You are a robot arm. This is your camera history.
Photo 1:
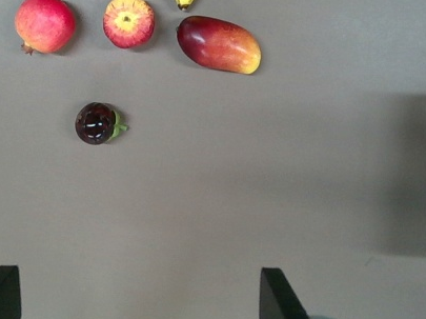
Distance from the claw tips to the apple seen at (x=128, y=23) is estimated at 17.0 inches.
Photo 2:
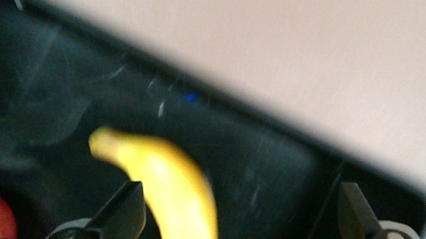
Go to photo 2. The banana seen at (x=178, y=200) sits 3.3 inches from the gripper's fingertips.
